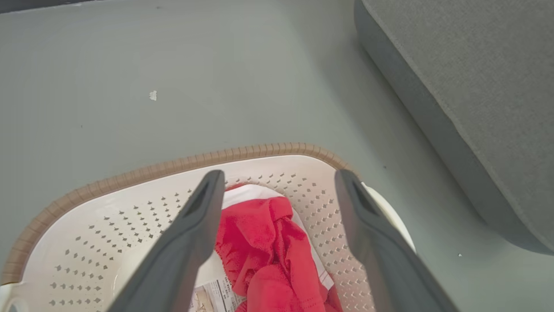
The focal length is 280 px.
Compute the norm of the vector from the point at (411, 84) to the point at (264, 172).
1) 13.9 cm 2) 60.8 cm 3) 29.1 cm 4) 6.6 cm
3
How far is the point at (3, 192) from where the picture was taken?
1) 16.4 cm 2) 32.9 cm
2
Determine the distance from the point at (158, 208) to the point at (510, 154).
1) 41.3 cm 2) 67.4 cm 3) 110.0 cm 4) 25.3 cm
1
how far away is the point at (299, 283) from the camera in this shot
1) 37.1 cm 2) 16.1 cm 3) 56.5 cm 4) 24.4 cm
4
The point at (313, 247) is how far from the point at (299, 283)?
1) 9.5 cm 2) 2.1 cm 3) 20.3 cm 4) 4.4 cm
1
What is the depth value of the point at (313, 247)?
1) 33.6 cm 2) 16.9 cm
1
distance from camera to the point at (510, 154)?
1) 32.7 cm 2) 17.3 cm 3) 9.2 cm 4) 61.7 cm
1
